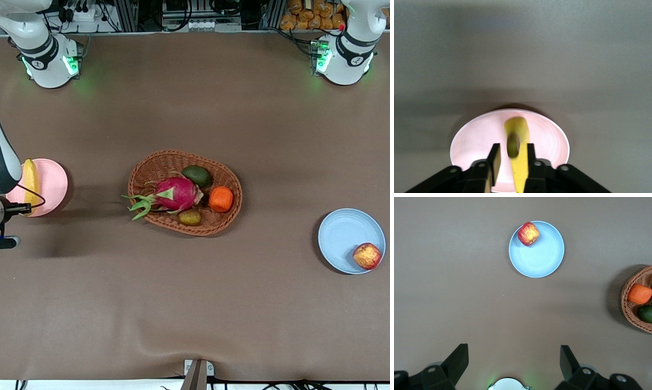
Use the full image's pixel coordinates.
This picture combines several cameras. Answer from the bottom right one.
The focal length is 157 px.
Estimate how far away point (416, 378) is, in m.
0.102
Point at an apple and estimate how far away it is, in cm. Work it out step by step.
Position in the image: (528, 233)
Edges: (520, 242), (535, 226)
Span in the image = sqrt((535 - 520)^2 + (242 - 226)^2) = 22 px
Real span: about 6.9 cm
Distance from the camera = focal length * real span / span in the image = 157 * 6.9 / 22 = 49.2 cm
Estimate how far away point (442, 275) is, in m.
0.618
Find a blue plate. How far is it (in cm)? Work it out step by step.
Position in the image: (543, 257)
Edges: (511, 260), (562, 238)
Span in the image = sqrt((562 - 511)^2 + (260 - 238)^2) = 56 px
Real span: about 20.1 cm
Distance from the camera = focal length * real span / span in the image = 157 * 20.1 / 56 = 56.4 cm
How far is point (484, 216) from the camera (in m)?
0.564
